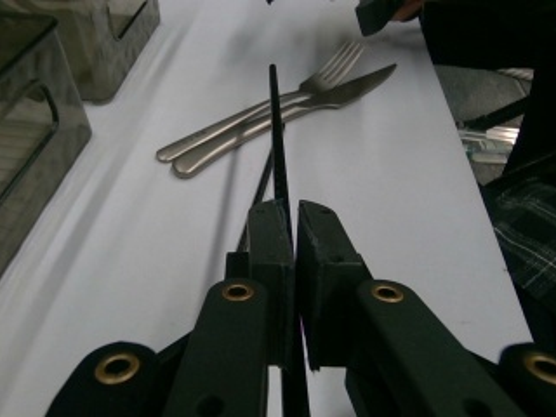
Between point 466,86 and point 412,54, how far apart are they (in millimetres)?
1292

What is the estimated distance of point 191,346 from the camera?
0.184ft

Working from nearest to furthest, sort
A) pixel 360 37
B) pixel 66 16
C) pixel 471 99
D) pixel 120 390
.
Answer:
pixel 120 390
pixel 66 16
pixel 360 37
pixel 471 99

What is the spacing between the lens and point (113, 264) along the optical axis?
19.1 cm

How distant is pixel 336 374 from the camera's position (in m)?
0.168

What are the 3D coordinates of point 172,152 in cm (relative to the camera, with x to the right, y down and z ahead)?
(-6.9, -3.7, 24.4)

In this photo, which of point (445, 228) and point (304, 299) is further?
point (445, 228)

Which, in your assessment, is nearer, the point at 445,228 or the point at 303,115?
the point at 445,228

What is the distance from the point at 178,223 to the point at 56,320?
77 mm

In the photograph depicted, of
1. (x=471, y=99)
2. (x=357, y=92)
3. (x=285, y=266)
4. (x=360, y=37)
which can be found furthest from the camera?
(x=471, y=99)

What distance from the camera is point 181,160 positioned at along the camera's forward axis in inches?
9.40

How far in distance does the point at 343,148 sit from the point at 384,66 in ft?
0.398

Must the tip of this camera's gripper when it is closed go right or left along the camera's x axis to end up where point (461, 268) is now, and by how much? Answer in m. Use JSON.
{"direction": "right", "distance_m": 0.097}

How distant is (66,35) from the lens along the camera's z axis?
23.4 cm

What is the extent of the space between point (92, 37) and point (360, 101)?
201mm

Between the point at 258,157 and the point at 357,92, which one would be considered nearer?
the point at 258,157

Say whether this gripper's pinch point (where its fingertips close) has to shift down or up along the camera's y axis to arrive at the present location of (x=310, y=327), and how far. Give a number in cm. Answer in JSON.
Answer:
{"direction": "down", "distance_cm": 1.8}

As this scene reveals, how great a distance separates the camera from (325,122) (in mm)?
284

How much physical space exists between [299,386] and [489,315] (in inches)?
6.09

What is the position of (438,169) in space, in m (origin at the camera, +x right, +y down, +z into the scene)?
(0.108, -0.026, 0.261)

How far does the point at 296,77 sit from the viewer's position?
32.0cm

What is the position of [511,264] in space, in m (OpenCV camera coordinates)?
(0.179, 0.043, 0.299)

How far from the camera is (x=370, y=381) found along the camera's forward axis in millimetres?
69

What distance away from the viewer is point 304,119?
0.284 m

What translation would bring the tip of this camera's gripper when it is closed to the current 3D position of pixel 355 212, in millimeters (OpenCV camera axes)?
(43, -5, 116)

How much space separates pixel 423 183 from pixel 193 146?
0.153 m

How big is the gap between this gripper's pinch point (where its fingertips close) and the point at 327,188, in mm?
132
